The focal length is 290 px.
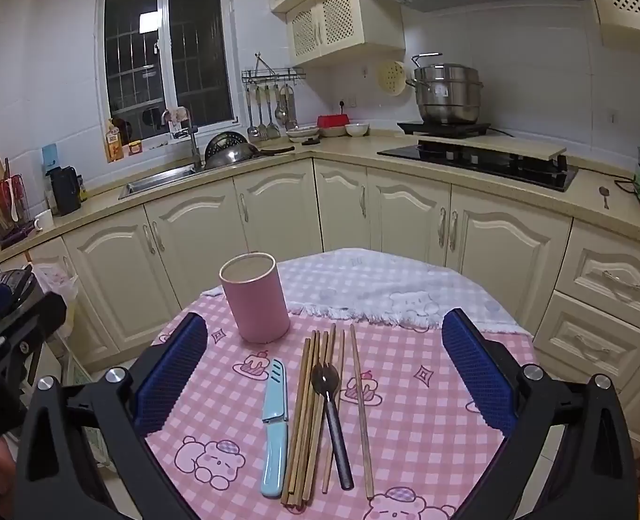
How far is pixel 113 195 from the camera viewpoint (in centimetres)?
116.2

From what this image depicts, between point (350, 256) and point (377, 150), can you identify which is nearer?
point (350, 256)

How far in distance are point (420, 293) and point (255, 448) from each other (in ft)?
1.117

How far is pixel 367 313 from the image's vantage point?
16.93 inches

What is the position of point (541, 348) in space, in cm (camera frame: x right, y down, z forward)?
(70.6, 31.0, 70.3)

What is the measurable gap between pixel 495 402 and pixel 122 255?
1362mm

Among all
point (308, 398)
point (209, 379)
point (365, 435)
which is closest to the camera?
point (365, 435)

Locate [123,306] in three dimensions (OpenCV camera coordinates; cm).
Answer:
(-93.6, 24.7, 114.3)

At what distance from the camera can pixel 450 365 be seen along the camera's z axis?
32.5 centimetres

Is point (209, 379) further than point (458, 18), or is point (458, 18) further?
point (458, 18)

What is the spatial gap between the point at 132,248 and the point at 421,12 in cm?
184.9

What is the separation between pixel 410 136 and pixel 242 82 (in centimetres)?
111.7

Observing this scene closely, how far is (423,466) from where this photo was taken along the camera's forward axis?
219 millimetres

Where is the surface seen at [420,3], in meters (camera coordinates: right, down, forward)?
(0.481, -1.211, 0.911)

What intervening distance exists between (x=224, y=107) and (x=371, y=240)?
4.323 feet

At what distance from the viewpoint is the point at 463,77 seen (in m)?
0.831

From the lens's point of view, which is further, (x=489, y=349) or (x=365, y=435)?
(x=365, y=435)

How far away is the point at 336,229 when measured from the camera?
148.4 cm

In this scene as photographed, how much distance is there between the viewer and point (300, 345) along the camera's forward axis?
0.399 metres

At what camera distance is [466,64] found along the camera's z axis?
1024mm

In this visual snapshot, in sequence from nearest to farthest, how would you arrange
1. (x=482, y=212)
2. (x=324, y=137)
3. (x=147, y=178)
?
(x=482, y=212) → (x=147, y=178) → (x=324, y=137)

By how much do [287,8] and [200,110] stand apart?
92.3 cm

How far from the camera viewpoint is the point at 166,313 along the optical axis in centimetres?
129.2
